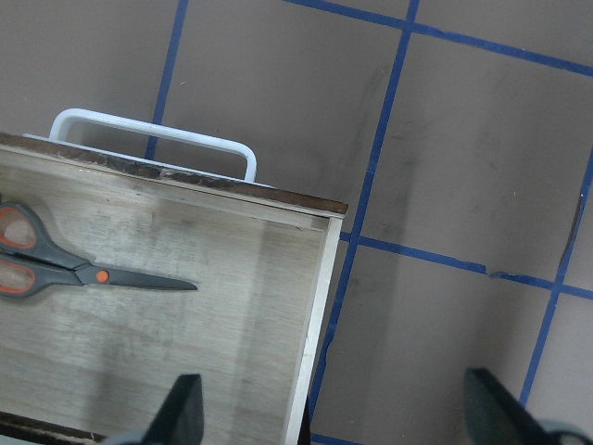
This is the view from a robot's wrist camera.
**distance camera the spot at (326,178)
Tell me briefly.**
From where the picture was taken, the spot at (326,178) is about 0.484m away.

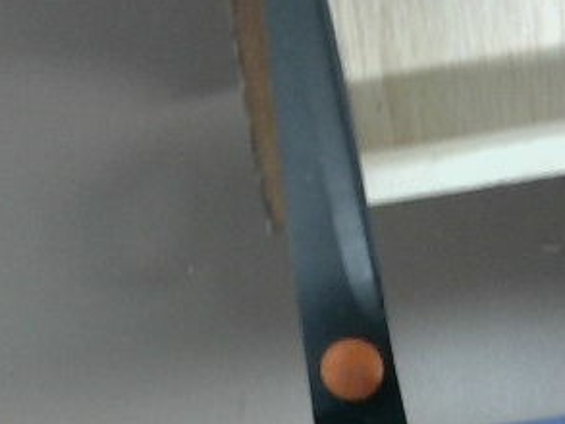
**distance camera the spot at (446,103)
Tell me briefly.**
From where the picture was taken, the spot at (446,103) is about 0.272m away.

